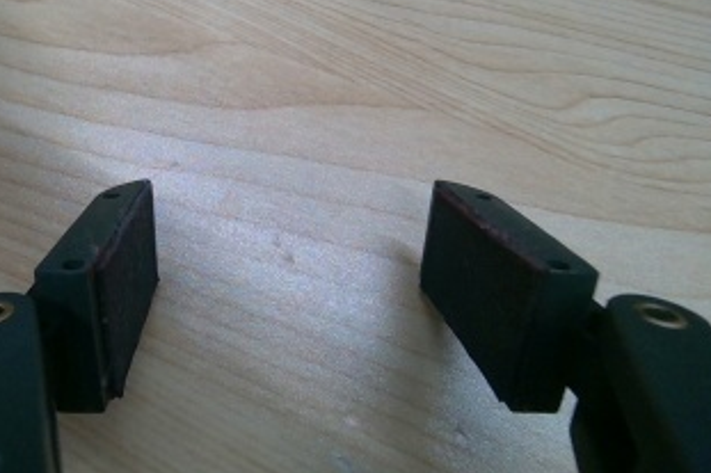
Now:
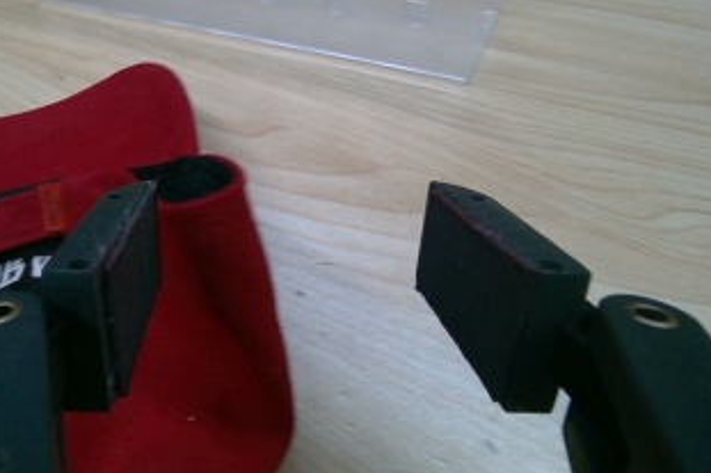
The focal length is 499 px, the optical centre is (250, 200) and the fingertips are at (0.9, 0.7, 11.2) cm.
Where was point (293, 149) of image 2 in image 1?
[87, 19]
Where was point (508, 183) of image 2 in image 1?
[388, 64]
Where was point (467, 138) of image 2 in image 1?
[335, 1]
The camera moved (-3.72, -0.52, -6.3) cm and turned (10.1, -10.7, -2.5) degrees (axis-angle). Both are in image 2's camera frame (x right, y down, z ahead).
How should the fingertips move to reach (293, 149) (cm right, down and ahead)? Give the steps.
Same point in image 1: (87, 19)
Lens distortion: small
Corrected for the turn = (87, 19) rotated by (-10.1, 10.7, 2.5) degrees = (196, 114)
Shift in x = 196 - 293 = -97 px
Pixels from centre = 196 - 250 = -54 px
Depth = (focal length × move right - pixels from centre × move ahead) / shift = (499 × (-3.72) - (-54) × (-6.3)) / (-97) = (-1856.28 - 340.2) / (-97) = -2196.48 / (-97) = 22.6 cm
Right of the camera = (x - centre x) × depth / focal length = (293 - 250) × 22.6 / 499 = 1.9 cm
Down from the camera = (y - centre y) × depth / focal length = (149 - 200) × 22.6 / 499 = -2.3 cm
Offset = (right, down, depth) - fingertips = (1.9, -2.3, 22.6) - (0.9, 0.7, 11.2) = (1.0, -3.0, 11.4) cm
If I closed now, would that point be between the fingertips? no
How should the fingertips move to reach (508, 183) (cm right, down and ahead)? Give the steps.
Same point in image 1: (388, 64)
Lens distortion: small
Corrected for the turn = (388, 64) rotated by (-10.1, 10.7, 2.5) degrees = (493, 157)
Shift in y = 157 - 183 = -26 px
Pixels from centre = 157 - 200 = -43 px
Depth = (focal length × move down - pixels from centre × move ahead) / shift = (499 × (-0.52) - (-43) × (-6.3)) / (-26) = (-259.48 - 270.9) / (-26) = -530.38 / (-26) = 20.4 cm
Right of the camera = (x - centre x) × depth / focal length = (508 - 250) × 20.4 / 499 = 10.5 cm
Down from the camera = (y - centre y) × depth / focal length = (183 - 200) × 20.4 / 499 = -0.7 cm
Offset = (right, down, depth) - fingertips = (10.5, -0.7, 20.4) - (0.9, 0.7, 11.2) = (9.6, -1.4, 9.2) cm
If I closed now, would that point be between the fingertips? no
